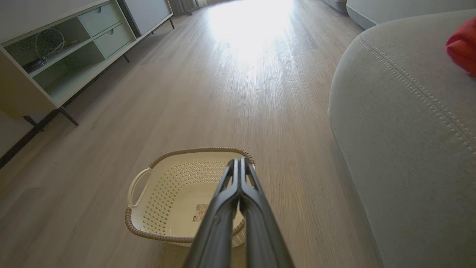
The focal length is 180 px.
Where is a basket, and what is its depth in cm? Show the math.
Pixel: (141, 208)
Edge pixels: (143, 236), (212, 147)
Size in the image = √((212 − 143)² + (236 − 147)²) = 113 px
Actual size ≈ 24.9 cm
Depth = focal length × actual size / size in the image = 180 × 24.9 / 113 = 39.7 cm
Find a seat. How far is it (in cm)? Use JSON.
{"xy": [401, 123], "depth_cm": 26.1}
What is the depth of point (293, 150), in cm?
61.7
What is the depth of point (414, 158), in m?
0.237
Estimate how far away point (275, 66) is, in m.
1.049
